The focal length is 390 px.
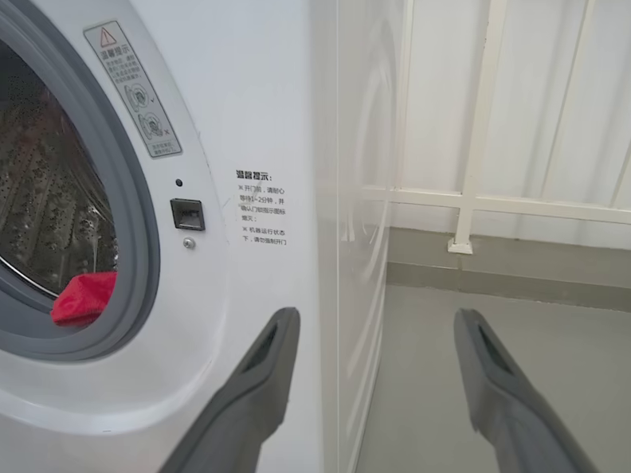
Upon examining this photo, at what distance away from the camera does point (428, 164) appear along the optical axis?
124.8cm

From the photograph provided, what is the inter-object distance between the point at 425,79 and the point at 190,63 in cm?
108.6

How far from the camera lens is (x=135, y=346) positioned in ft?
1.21

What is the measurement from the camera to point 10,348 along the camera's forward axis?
423mm

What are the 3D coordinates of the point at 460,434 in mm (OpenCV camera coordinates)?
(257, 354, 635)

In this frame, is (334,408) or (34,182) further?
(34,182)

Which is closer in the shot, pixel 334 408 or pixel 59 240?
pixel 334 408

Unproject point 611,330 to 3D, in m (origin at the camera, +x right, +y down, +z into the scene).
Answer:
(0.765, 0.237, 0.898)

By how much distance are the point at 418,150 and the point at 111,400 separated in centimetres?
108.7

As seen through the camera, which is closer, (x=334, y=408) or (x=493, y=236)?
(x=334, y=408)

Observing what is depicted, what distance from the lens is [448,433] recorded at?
641 millimetres

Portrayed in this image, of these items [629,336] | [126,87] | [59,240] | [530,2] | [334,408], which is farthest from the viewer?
[530,2]

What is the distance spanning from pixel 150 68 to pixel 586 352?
1.00m

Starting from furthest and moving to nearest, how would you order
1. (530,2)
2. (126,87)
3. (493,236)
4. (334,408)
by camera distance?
1. (493,236)
2. (530,2)
3. (334,408)
4. (126,87)

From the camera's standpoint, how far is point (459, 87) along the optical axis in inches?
45.51

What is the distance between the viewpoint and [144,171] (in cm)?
29.4

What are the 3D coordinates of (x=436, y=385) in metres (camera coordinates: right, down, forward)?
(0.248, 0.307, 0.754)

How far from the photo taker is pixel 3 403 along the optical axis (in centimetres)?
44.6

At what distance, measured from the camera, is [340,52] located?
0.854 feet

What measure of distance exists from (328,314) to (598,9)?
121.8 centimetres

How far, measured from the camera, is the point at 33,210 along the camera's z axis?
0.67m

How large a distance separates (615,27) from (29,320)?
1.40 metres

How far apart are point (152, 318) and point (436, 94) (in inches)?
42.90
